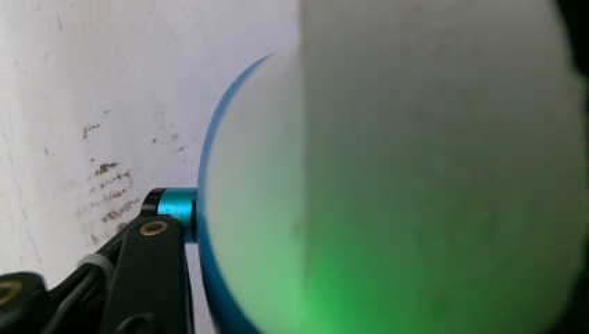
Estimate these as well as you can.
Compute the depth of the surface at (121, 113) in camera coordinates. Answer in mm. Don't use digits.
two hundred twenty-seven millimetres
What is the depth value of the surface at (21, 105)? Answer in mm. Don't use digits.
two hundred twenty-eight millimetres
The surface at (99, 78) — depth? Answer in mm. Don't use digits.
two hundred thirty-three millimetres
Give me the range from the camera to the surface at (192, 144). Answer in mm. Don't use digits.
two hundred twenty-two millimetres
Estimate how far from the lens the surface at (132, 100) is. Answer in mm. Don't use digits.
two hundred twenty-nine millimetres
Now find how far the surface at (132, 100) is from the surface at (86, 181). Answer in mm. Don't use digits.
sixty-eight millimetres
